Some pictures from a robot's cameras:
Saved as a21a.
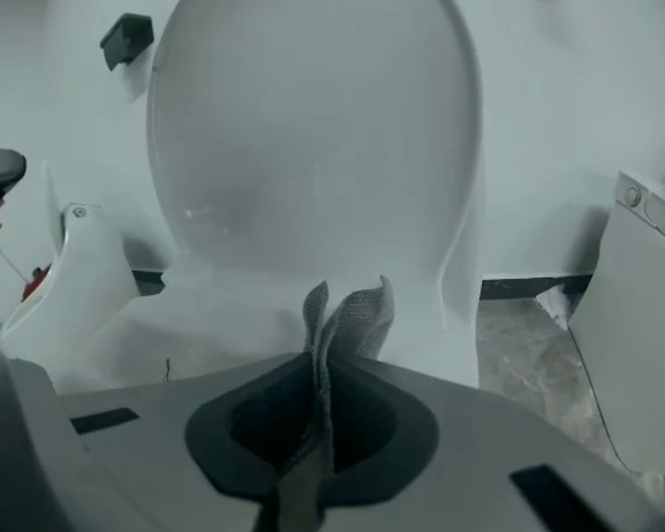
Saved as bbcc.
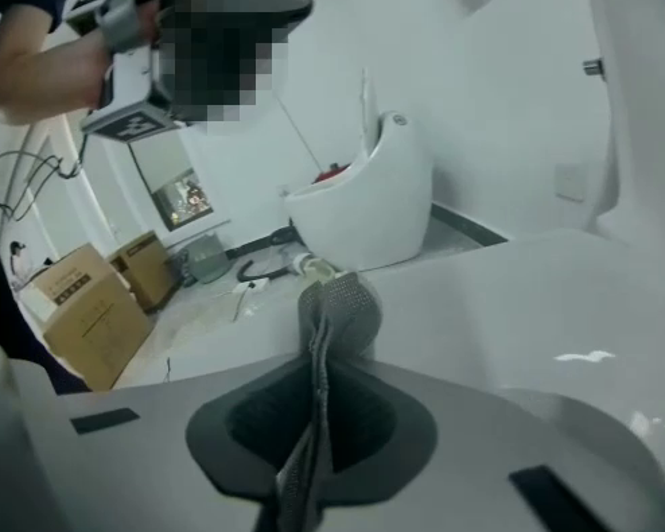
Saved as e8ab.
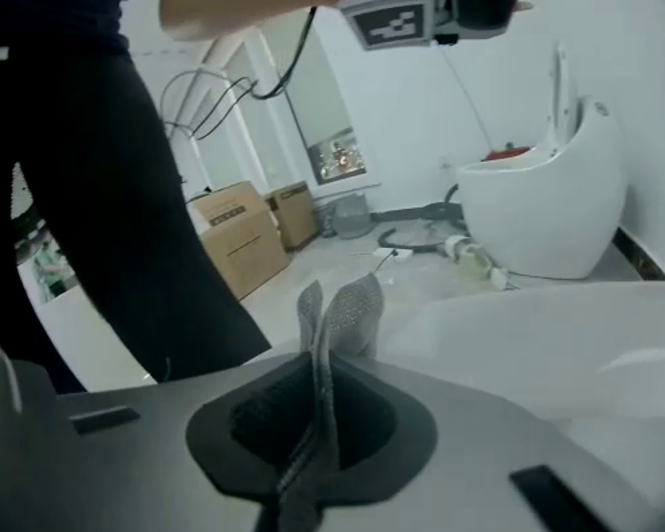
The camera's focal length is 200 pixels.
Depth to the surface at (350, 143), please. 1817 mm
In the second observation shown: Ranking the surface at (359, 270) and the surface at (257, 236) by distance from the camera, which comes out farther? the surface at (257, 236)
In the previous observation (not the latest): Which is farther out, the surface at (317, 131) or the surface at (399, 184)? the surface at (317, 131)
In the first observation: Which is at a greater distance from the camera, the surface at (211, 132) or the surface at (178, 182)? the surface at (178, 182)
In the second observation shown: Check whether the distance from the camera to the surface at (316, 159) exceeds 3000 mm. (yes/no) no
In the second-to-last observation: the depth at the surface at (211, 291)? 1343 mm
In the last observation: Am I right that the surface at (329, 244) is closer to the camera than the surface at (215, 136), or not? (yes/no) yes
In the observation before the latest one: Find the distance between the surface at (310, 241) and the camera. 969 mm
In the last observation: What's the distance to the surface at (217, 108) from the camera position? 2405 mm
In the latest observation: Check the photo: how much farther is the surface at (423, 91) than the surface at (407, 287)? 223 mm
